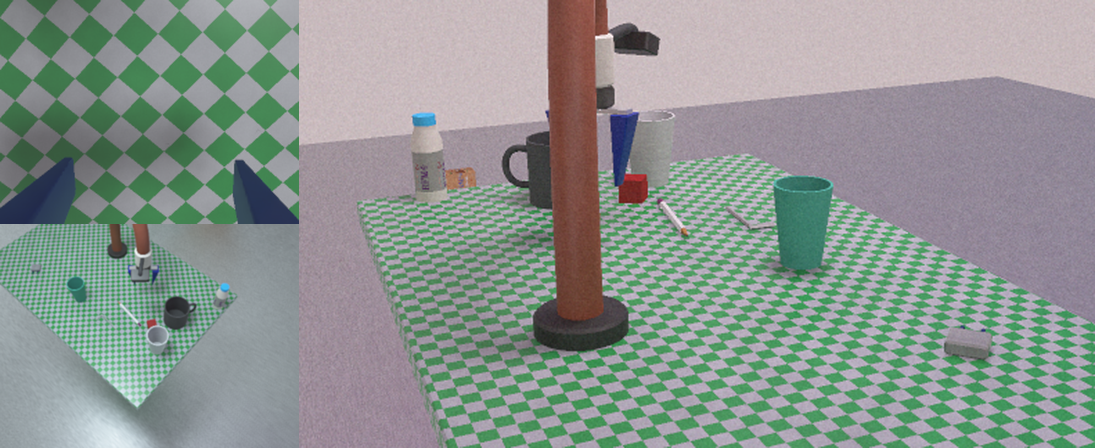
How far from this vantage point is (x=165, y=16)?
0.208 meters

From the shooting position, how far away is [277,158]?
0.775 feet

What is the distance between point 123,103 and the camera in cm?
22.8

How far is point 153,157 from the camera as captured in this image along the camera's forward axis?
24.1cm

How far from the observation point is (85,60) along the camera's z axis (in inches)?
8.65

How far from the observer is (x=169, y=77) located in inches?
8.68

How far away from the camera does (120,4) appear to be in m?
0.206
